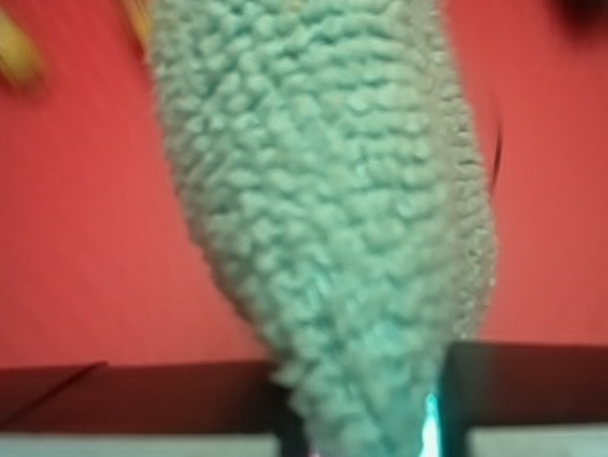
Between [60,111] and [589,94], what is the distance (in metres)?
0.177

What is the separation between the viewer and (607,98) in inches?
7.79

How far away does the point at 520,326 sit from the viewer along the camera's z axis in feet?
0.588

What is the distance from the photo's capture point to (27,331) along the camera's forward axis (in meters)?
0.176

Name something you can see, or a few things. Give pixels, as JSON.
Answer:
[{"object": "blue cloth", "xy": [327, 194]}]

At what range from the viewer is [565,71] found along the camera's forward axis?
200 millimetres

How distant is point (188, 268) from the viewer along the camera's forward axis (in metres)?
0.180

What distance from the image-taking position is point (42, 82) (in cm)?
19.3

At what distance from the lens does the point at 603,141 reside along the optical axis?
0.194 meters

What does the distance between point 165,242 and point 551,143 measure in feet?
0.424

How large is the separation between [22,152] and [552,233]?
16.9cm

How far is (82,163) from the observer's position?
0.187 m

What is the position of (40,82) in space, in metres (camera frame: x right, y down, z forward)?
(-0.085, -0.047, 0.193)

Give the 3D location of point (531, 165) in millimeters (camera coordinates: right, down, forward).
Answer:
(75, -21, 191)
